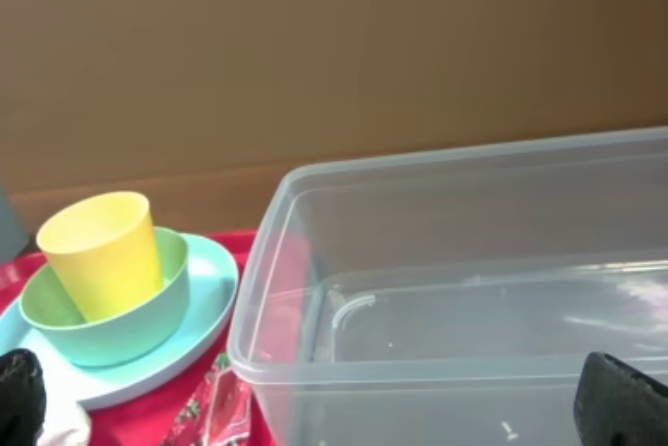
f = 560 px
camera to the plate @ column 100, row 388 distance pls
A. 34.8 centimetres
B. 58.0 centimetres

A

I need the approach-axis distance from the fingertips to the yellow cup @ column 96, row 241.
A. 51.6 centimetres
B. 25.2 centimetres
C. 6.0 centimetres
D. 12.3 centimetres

B

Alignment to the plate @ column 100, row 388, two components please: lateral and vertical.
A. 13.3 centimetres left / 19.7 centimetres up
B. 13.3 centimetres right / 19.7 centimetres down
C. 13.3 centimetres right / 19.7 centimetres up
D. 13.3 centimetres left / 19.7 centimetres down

D

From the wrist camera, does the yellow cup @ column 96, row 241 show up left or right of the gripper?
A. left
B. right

A

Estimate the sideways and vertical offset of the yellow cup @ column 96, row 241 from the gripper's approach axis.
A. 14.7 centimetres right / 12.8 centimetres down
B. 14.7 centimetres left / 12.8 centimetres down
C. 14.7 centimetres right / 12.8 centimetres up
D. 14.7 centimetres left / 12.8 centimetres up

B

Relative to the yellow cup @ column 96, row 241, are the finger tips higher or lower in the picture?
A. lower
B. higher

A

